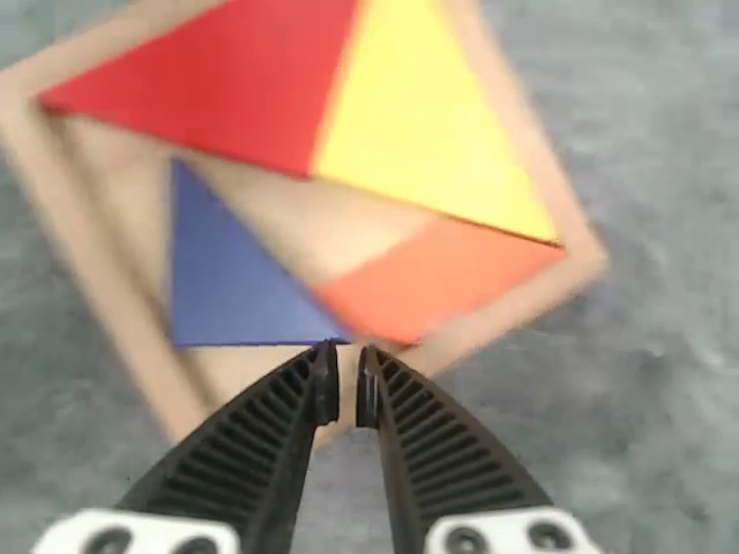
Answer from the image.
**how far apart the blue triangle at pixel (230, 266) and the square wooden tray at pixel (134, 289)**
0.025 m

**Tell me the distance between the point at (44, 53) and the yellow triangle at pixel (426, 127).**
0.098 m

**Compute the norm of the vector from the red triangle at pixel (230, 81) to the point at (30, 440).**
0.106 m

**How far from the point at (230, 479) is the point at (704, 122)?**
0.162 m

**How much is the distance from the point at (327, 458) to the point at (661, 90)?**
0.145 m

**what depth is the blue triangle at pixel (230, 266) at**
0.134 m

